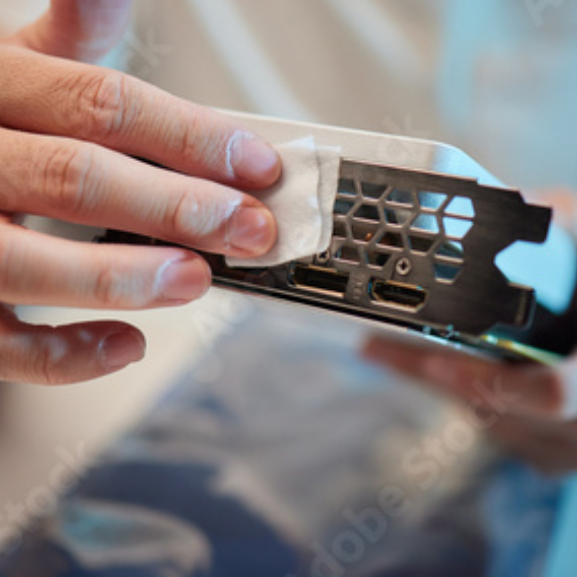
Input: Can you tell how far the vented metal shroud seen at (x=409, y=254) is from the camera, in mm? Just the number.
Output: 204
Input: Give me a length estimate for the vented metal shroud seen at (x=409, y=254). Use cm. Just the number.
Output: 11.1
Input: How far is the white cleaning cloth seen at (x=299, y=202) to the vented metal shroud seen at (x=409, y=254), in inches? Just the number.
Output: 1.2
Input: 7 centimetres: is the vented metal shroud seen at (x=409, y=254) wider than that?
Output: No
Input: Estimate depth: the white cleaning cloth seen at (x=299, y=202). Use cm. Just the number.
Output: 20.6
